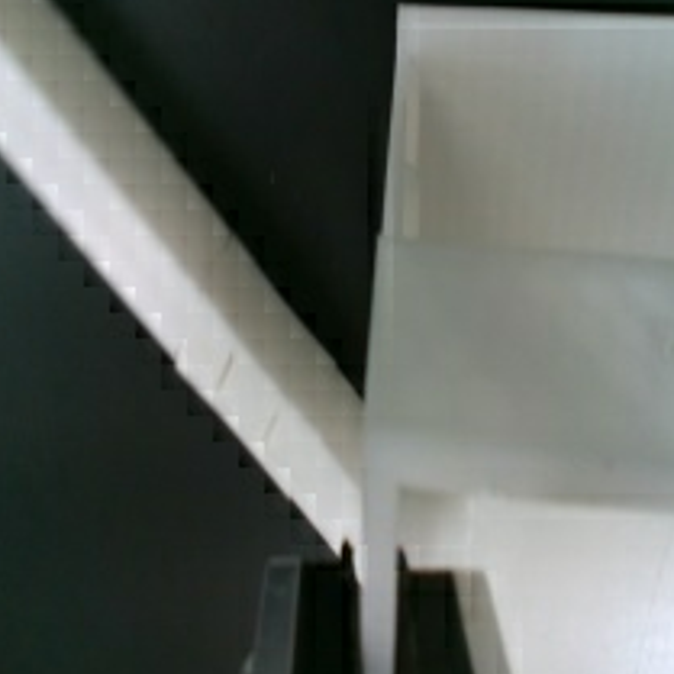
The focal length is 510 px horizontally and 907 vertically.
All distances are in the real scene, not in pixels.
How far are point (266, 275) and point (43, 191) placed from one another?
78 mm

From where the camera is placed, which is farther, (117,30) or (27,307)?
(27,307)

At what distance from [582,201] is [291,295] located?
10.8 cm

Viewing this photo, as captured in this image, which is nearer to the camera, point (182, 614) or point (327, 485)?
point (327, 485)

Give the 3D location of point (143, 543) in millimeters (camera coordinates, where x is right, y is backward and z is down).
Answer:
(-98, -261, 59)

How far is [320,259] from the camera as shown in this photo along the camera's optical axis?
198 millimetres

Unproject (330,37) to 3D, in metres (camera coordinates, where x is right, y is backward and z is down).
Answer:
(-0.002, -0.173, -0.057)

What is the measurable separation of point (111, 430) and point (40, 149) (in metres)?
0.09

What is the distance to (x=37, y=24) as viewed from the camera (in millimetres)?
181

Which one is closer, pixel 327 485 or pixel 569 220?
pixel 569 220

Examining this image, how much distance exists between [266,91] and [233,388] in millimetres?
61

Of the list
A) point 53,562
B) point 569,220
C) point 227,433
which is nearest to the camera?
point 569,220

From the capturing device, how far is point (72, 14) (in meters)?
0.19

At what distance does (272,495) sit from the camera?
0.777 ft

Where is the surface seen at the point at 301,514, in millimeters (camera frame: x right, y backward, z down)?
(-16, -237, 46)

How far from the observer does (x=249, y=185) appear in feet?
0.64

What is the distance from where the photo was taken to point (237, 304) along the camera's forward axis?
186mm

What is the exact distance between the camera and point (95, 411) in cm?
24.1

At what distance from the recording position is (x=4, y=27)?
0.17m

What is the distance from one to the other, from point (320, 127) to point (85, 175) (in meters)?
0.08

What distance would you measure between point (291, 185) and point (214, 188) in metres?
0.03

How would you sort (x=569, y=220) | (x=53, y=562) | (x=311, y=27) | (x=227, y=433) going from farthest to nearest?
(x=53, y=562) > (x=227, y=433) > (x=311, y=27) > (x=569, y=220)

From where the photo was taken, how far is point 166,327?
0.595 ft
